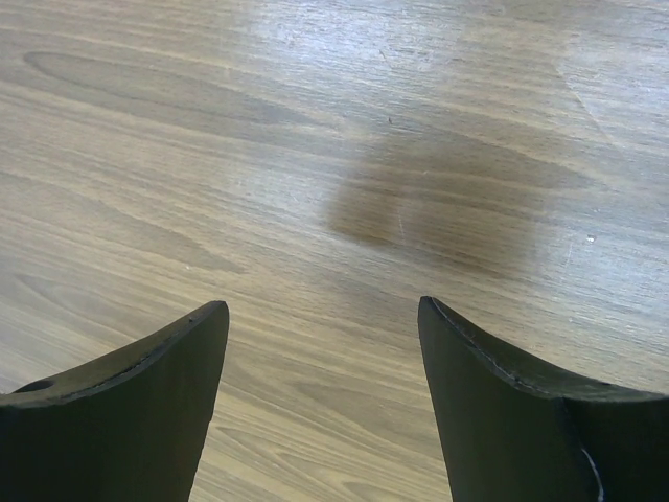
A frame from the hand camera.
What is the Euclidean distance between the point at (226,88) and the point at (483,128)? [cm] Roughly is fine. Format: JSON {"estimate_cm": 10}
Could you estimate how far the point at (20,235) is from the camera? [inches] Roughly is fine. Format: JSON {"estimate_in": 11}
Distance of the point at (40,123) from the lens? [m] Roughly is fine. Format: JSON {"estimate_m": 0.22}
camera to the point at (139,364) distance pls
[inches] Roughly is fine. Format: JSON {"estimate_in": 3}
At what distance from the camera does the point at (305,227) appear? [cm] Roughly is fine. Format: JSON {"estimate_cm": 18}
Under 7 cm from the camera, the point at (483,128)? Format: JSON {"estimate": false}
